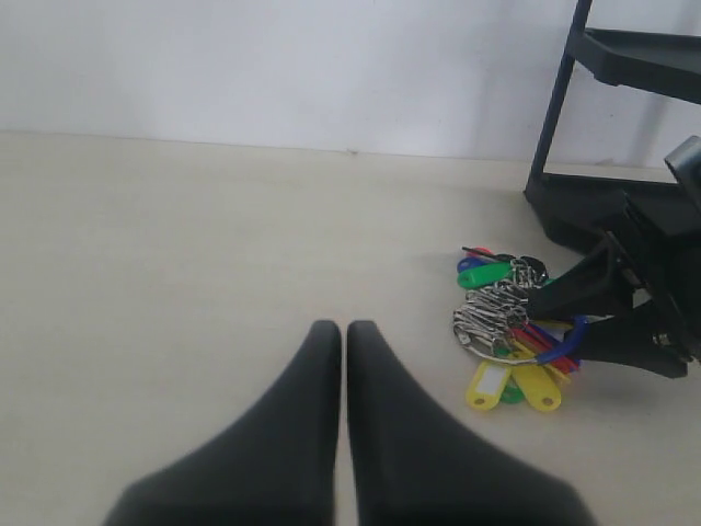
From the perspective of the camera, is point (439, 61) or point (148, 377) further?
point (439, 61)

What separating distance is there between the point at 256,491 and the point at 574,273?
1.133ft

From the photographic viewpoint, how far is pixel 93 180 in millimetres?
589

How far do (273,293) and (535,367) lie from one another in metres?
0.21

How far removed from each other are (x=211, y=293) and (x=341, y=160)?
0.964ft

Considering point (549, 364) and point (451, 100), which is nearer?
point (549, 364)

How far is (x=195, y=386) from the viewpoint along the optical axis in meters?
0.36

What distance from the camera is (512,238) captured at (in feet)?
1.76

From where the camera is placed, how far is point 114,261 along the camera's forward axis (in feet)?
1.52

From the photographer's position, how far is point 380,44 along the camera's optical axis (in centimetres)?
62.3

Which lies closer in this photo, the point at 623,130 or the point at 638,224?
the point at 638,224

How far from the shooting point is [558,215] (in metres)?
0.53

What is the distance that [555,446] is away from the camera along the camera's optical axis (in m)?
0.33

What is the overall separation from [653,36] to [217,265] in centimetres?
46.7

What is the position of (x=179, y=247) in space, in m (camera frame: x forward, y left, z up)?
(0.490, 0.154, -0.008)

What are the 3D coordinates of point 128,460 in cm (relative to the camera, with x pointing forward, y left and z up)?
(31.1, 12.6, -12.7)

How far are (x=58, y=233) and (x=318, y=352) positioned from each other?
47.4 centimetres

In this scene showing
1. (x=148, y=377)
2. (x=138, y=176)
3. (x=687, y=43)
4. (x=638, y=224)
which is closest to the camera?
(x=638, y=224)

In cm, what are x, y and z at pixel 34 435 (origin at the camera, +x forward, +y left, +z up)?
(32.1, 18.5, -11.6)

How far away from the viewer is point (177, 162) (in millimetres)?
637

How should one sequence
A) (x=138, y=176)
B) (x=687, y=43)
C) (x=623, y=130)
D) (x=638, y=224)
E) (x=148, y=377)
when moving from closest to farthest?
(x=638, y=224) < (x=148, y=377) < (x=687, y=43) < (x=138, y=176) < (x=623, y=130)

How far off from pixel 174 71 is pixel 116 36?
0.232ft

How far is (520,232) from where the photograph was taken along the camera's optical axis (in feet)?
1.78
